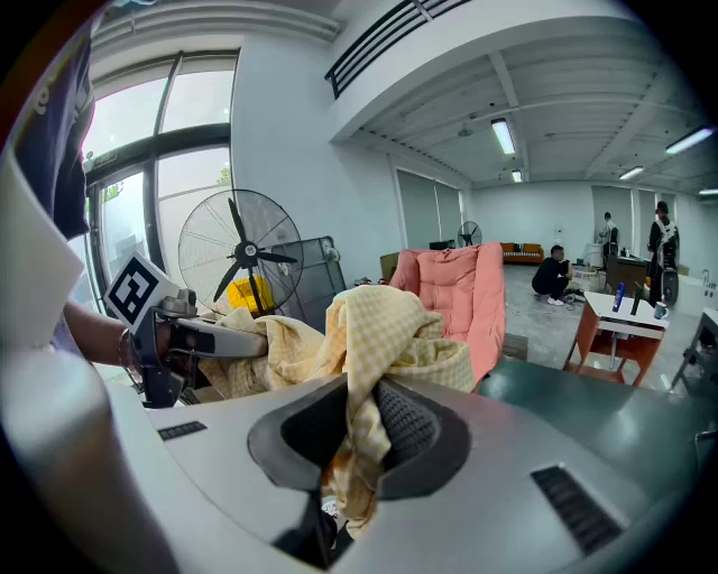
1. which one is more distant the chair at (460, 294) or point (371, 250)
point (371, 250)
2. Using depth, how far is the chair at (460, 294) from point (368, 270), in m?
1.624
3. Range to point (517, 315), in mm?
2035
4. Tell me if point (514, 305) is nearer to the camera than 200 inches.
Yes.
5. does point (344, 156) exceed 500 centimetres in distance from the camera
No.
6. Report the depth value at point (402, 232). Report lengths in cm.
283.4
